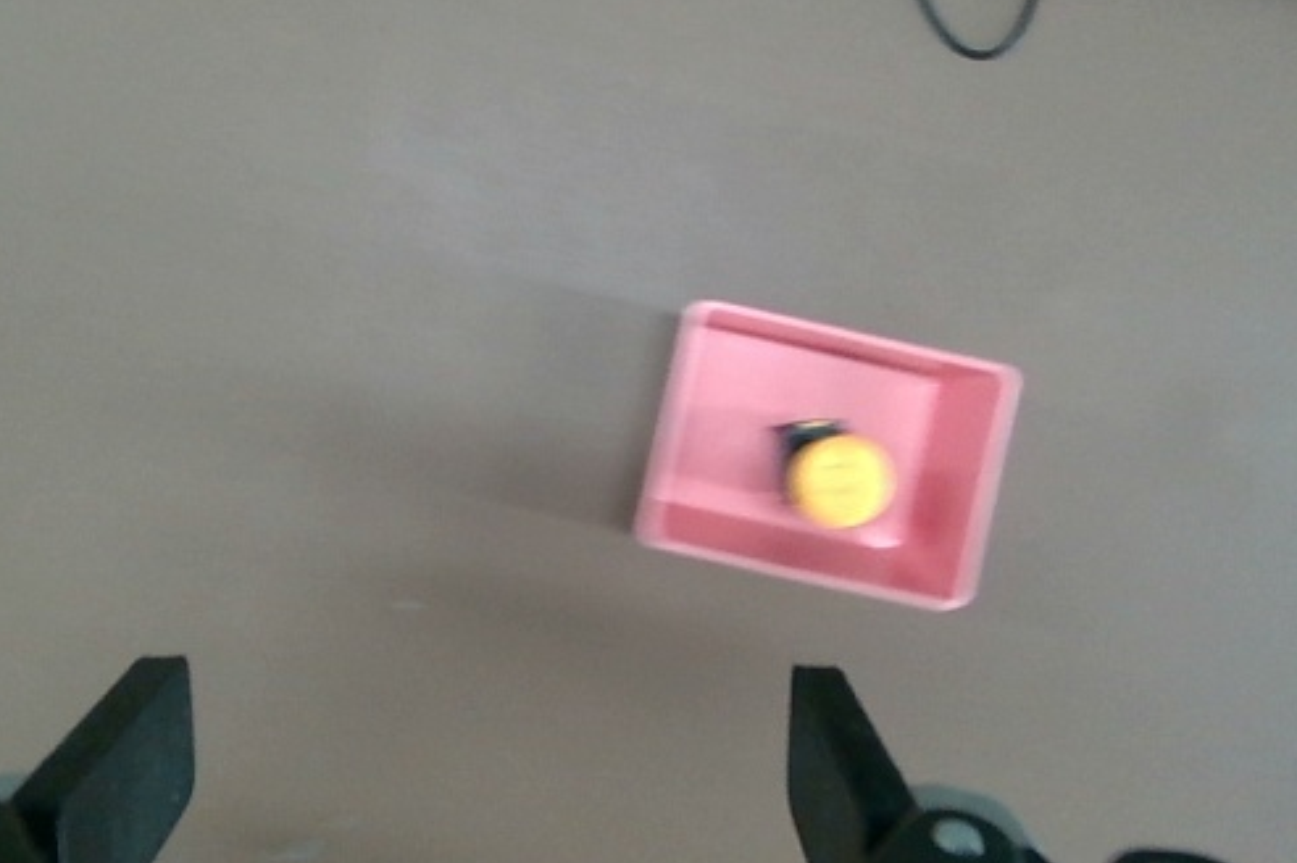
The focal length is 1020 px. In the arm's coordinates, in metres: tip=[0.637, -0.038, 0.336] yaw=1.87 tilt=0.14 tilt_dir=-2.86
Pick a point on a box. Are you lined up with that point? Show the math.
Box: pixel (709, 490)
Spot straight below the gripper: (537, 455)
Offset right in the image: about 0.084 m
Offset up in the image: about -0.019 m
Image right, in the arm's axes = (cos(yaw), sin(yaw)) = (cos(1.87), sin(1.87)) = (-0.295, 0.956)
Image up, in the arm's axes = (-sin(yaw), cos(yaw)) = (-0.956, -0.295)
Move = offset right * image right + offset up * image up = 0.084 * (-0.295, 0.956) + (-0.019) * (-0.956, -0.295) = (-0.007, 0.086) m
Goal = tip + move = (0.637, -0.038) + (-0.007, 0.086) = (0.630, 0.048) m
Length of the move = sqrt((-0.007)^2 + 0.086^2) = 0.086 m
Lined up (within 0.02 m)? 0.086 >= 0.02, so no
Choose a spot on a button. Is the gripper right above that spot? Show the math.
Button: pixel (837, 480)
Spot straight below the gripper: (537, 455)
Offset right in the image: about 0.126 m
Offset up in the image: about -0.003 m
Image right, in the arm's axes = (cos(yaw), sin(yaw)) = (cos(1.87), sin(1.87)) = (-0.295, 0.956)
Image up, in the arm's axes = (-sin(yaw), cos(yaw)) = (-0.956, -0.295)
Move = offset right * image right + offset up * image up = 0.126 * (-0.295, 0.956) + (-0.003) * (-0.956, -0.295) = (-0.034, 0.121) m
Goal = tip + move = (0.637, -0.038) + (-0.034, 0.121) = (0.603, 0.083) m
Length of the move = sqrt((-0.034)^2 + 0.121^2) = 0.126 m
Lined up (within 0.02 m)? 0.126 >= 0.02, so no
